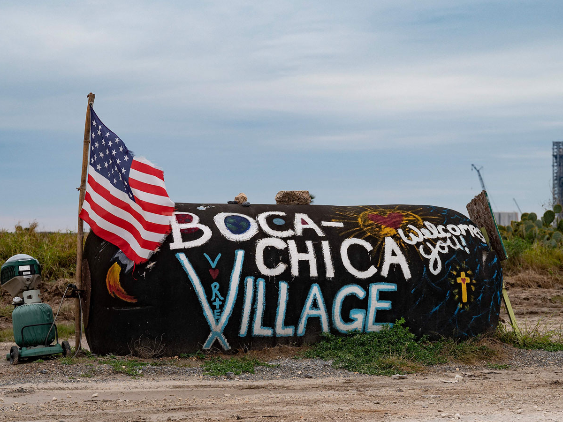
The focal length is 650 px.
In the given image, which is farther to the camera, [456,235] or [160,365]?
[456,235]

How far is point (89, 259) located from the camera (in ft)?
29.5

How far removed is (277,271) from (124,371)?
228cm

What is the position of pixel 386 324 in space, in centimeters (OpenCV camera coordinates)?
(146, 157, 897)

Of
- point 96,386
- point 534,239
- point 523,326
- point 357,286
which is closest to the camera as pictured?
point 96,386

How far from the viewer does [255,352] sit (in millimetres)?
8620

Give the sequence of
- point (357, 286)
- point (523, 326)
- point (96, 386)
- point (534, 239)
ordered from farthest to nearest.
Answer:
1. point (534, 239)
2. point (523, 326)
3. point (357, 286)
4. point (96, 386)

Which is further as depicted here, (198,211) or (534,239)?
(534,239)

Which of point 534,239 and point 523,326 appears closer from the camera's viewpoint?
point 523,326

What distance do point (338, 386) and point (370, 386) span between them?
0.39m

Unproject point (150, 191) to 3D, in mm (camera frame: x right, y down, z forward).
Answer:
(-1721, -256, 8632)

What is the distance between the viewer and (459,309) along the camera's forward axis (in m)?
9.32

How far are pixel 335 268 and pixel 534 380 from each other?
9.52 feet

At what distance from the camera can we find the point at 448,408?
6.66m

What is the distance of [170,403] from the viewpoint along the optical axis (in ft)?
22.4

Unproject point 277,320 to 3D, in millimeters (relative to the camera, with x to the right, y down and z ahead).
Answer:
(-46, 1450, 8664)

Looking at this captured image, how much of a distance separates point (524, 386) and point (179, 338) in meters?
4.35

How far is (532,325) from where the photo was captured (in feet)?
42.1

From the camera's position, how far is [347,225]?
9.43 metres

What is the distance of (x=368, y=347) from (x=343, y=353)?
0.37 m

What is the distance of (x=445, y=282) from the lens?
9240 millimetres

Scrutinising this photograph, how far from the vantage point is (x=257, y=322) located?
8.61 metres

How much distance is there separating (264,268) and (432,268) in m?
2.42
